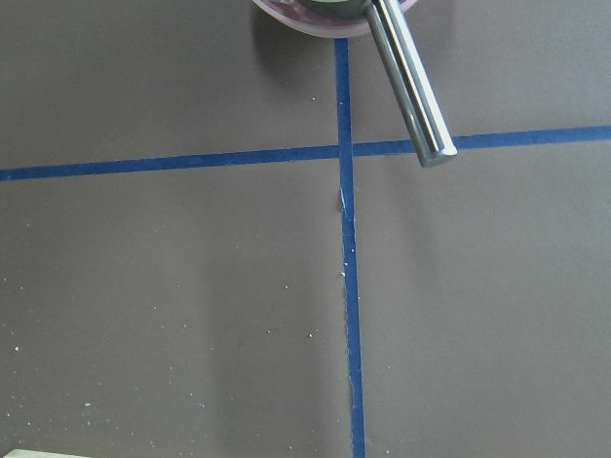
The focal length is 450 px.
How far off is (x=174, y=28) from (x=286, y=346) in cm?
26.7

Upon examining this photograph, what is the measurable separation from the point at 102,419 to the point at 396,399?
249 millimetres

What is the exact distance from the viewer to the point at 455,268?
337 mm

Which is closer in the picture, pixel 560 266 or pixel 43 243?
pixel 560 266

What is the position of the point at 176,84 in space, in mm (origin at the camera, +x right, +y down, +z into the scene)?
(-102, -115, 358)

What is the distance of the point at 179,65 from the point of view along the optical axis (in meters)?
0.357

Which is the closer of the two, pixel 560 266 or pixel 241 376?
pixel 560 266

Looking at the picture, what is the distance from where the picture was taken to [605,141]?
316 mm

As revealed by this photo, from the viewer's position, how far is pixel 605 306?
32.3 centimetres

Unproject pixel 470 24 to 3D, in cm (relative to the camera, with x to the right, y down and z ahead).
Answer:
(11.9, -14.8, 32.4)

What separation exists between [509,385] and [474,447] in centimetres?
5.6

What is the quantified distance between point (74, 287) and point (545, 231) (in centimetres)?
37.7

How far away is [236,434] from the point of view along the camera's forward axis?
37.1 centimetres

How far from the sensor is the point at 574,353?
329 millimetres

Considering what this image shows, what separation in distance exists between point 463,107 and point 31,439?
0.457 meters

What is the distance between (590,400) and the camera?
1.080ft

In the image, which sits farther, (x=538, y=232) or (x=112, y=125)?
(x=112, y=125)

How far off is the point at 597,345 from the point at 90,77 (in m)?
0.443

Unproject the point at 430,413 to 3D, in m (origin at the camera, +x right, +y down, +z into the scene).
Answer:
(0.096, 0.142, 0.347)

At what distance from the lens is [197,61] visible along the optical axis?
355mm

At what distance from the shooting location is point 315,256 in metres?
0.351
